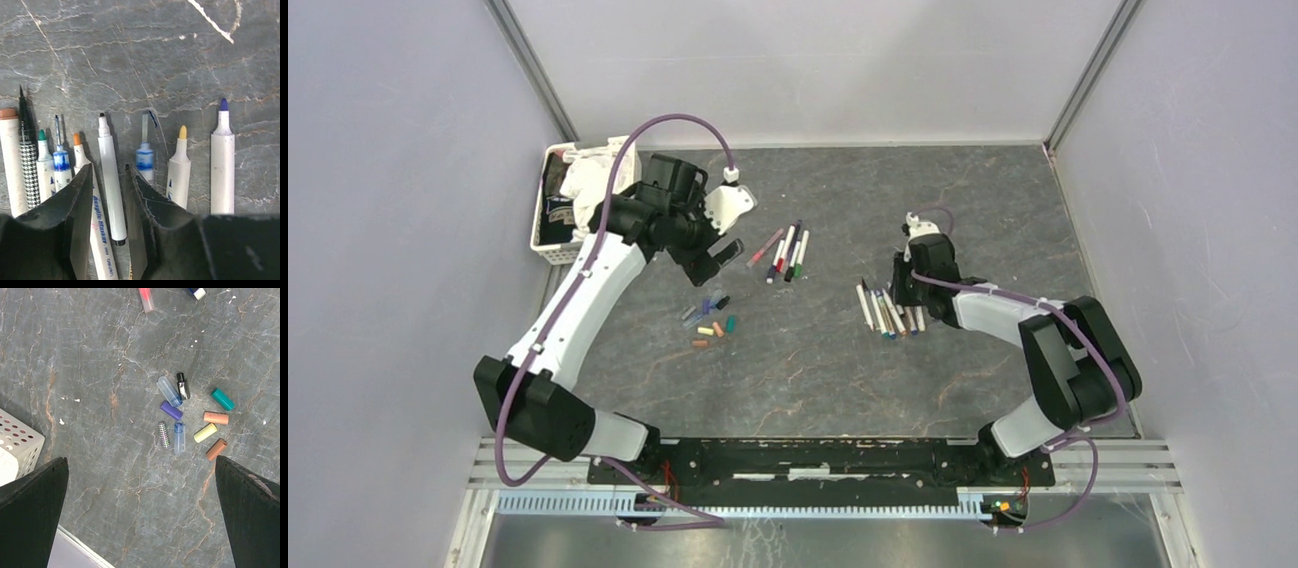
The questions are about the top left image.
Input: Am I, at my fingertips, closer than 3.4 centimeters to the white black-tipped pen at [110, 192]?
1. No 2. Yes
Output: 2.
